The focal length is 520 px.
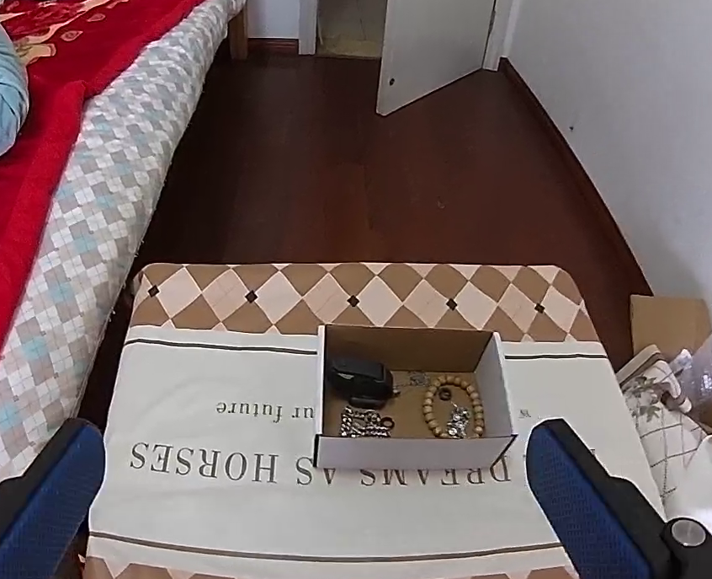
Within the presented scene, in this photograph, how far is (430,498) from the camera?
1.522 ft

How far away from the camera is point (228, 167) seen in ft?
5.055

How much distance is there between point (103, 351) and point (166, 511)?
0.931 feet

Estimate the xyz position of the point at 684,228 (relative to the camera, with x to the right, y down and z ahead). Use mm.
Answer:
(820, -141, 1090)

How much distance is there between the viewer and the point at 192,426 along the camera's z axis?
487mm

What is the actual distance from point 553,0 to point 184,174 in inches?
60.14

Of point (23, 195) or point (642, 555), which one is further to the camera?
point (23, 195)

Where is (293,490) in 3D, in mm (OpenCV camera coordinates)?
(-56, 188, 455)

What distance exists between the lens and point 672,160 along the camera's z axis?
112.8cm

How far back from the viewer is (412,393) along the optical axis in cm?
54.1

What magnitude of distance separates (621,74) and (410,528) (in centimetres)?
143.7

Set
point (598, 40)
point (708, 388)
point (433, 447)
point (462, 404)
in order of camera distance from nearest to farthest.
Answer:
point (433, 447)
point (462, 404)
point (708, 388)
point (598, 40)

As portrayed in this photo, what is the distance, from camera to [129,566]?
1.245ft

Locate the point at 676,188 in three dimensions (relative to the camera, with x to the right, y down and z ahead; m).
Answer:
(0.821, -0.246, 1.117)

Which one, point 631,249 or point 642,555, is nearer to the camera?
point 642,555

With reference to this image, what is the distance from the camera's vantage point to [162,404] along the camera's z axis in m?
0.499

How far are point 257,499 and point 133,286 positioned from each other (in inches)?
14.99

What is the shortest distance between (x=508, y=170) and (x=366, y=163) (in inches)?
19.47

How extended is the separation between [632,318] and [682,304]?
0.495 feet

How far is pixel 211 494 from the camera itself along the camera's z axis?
44.2 cm

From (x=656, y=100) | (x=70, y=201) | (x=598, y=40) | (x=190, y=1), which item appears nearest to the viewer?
(x=70, y=201)

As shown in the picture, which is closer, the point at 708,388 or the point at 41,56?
the point at 708,388

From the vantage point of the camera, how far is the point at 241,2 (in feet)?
4.999
